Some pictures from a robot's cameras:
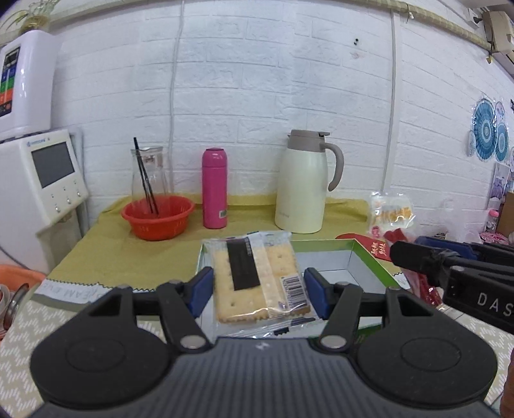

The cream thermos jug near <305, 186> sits 0.577 m from the camera.
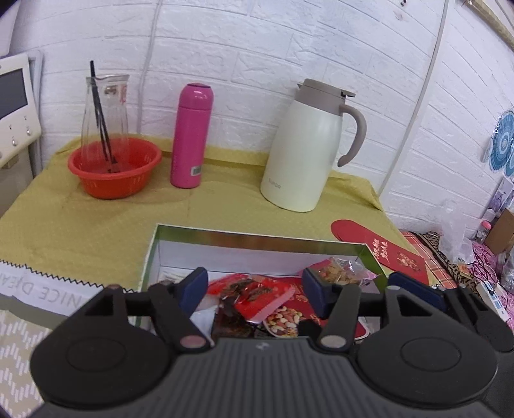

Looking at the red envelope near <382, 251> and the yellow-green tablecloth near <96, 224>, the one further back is the red envelope.
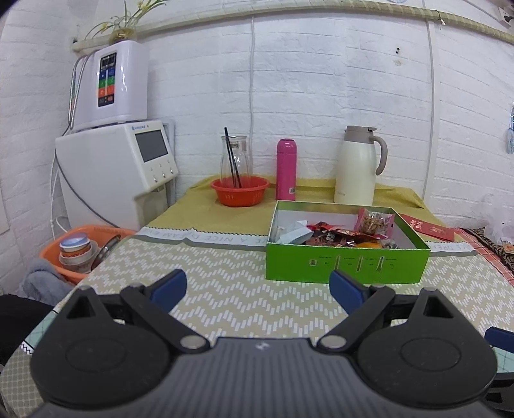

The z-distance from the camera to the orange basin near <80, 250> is 0.561 m.
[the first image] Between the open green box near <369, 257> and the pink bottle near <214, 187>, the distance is 0.383 m.
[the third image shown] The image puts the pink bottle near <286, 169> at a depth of 0.735 m.
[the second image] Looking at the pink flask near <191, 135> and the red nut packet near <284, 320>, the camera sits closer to the red nut packet.
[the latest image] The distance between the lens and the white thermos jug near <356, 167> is 0.679 m.
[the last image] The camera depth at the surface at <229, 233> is 0.544 m.
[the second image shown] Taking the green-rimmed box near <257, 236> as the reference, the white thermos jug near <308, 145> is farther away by 0.148 m.
